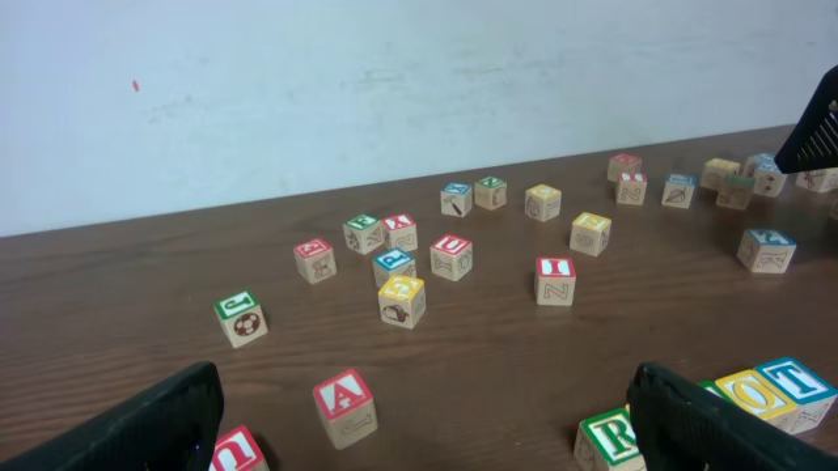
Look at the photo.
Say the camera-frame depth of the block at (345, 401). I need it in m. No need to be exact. 0.26 metres
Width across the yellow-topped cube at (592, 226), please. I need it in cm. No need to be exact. 4 centimetres
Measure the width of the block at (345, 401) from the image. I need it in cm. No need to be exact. 3 centimetres
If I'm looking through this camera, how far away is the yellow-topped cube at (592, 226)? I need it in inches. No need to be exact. 16 inches
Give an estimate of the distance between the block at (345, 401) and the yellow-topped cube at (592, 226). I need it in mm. 288 millimetres
